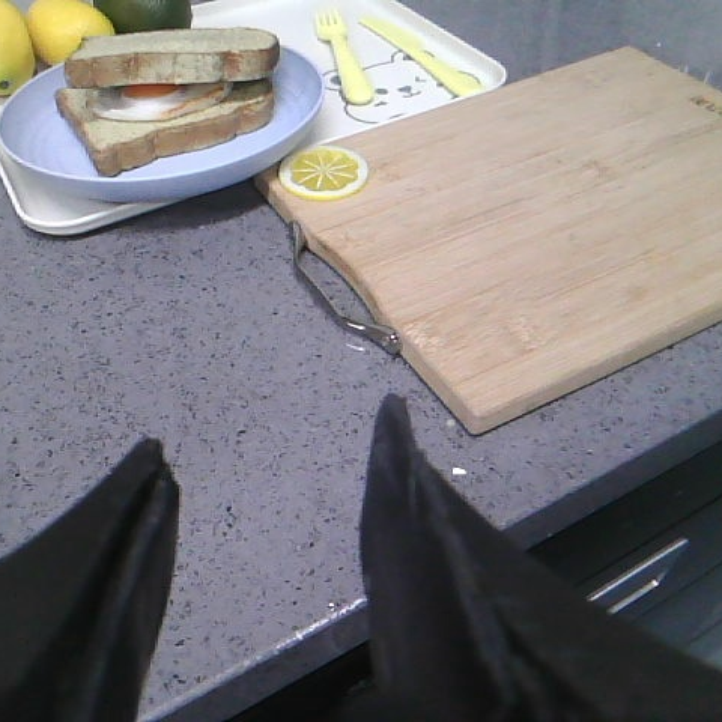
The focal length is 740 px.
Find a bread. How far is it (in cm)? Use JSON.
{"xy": [196, 53], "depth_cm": 47.8}
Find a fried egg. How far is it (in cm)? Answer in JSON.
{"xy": [133, 101], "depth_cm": 49.6}
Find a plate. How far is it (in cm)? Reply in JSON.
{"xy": [35, 136], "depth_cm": 52.3}
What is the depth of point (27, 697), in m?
0.061
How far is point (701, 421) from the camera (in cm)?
35.1
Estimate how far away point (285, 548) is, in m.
0.309
